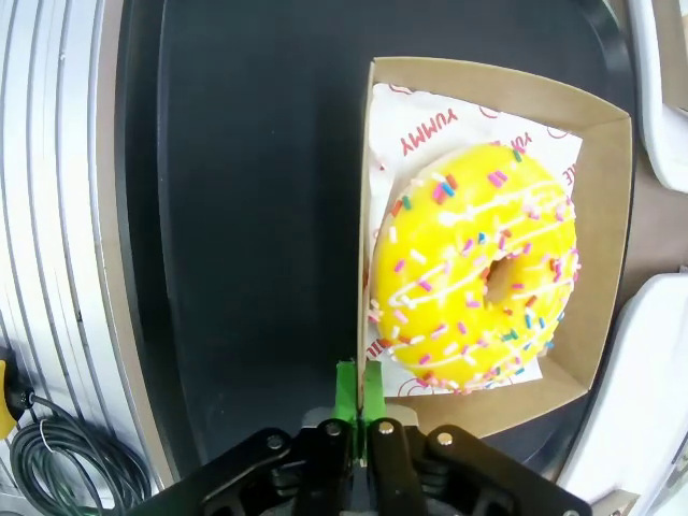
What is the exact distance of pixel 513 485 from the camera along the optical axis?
0.242 ft

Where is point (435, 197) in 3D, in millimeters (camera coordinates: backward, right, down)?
(-112, 27, -20)

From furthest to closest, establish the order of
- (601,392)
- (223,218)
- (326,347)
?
(601,392), (326,347), (223,218)

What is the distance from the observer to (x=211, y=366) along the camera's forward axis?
15.4 centimetres

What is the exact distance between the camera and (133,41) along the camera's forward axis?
110 millimetres

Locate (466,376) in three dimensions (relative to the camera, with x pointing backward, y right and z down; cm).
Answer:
(-12.9, 4.3, 3.9)

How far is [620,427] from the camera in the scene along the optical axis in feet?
0.761

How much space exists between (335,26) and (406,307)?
0.359ft

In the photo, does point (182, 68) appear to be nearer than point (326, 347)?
Yes

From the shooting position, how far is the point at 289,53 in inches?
5.14

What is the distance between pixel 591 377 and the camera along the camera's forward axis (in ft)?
0.547

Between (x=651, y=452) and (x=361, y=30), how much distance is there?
467 millimetres

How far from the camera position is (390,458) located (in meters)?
0.085

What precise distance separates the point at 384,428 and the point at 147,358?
0.102m

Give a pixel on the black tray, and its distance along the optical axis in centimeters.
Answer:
(246, 192), 14.1 centimeters

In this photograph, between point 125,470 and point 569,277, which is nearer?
point 569,277

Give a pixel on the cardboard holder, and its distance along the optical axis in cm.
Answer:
(602, 214), 15.2 cm

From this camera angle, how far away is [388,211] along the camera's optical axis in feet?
0.401

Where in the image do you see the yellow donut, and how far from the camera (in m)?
(473,282), 0.120 m

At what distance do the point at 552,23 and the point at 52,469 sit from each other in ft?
1.798
